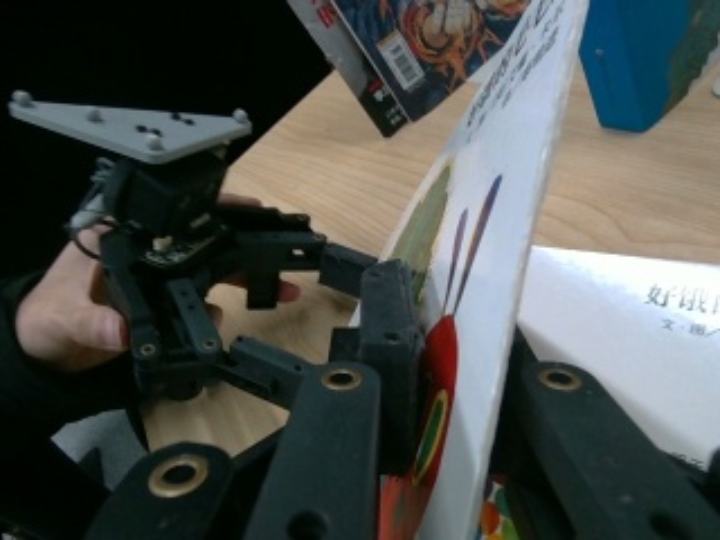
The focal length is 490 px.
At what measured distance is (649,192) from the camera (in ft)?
0.718

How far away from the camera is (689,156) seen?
219 mm

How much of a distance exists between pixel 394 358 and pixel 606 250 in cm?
16.9

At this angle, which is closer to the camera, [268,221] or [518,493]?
[518,493]

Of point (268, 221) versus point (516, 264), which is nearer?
point (516, 264)

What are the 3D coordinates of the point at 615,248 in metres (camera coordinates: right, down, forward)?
(0.112, -0.009, 0.210)

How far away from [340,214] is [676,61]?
219 millimetres

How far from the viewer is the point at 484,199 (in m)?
0.100

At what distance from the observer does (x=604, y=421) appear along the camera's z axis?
0.059m

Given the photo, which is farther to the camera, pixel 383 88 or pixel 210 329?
pixel 383 88

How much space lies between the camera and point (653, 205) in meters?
0.213

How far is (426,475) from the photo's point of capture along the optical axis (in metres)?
0.076

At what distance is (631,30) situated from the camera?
8.22 inches

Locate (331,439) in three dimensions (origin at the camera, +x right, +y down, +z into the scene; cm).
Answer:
(-0.3, 2.0, 5.7)

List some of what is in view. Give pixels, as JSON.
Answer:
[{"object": "white title page", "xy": [714, 347]}]

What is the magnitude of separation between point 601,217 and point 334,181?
0.737ft

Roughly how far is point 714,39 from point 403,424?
10.66 inches

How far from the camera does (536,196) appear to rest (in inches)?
2.89
